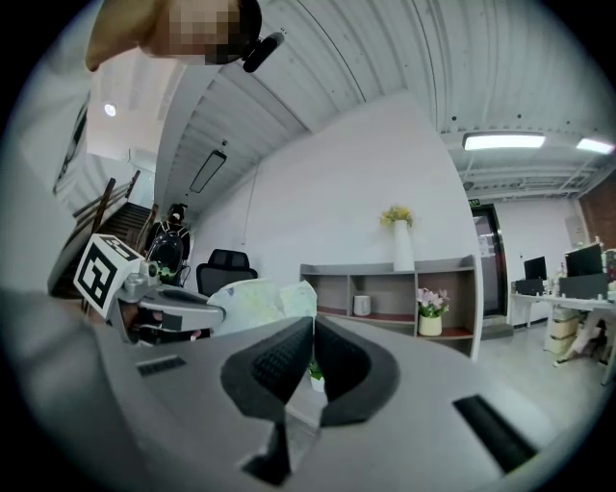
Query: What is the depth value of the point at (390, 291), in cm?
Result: 67.1cm
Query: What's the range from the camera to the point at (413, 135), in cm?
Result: 73.3cm
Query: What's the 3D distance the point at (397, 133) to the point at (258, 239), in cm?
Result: 151.7cm
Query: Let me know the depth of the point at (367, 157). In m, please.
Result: 0.910m
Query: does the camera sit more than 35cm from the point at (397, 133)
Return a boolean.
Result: true
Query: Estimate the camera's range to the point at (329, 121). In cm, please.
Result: 124.7cm
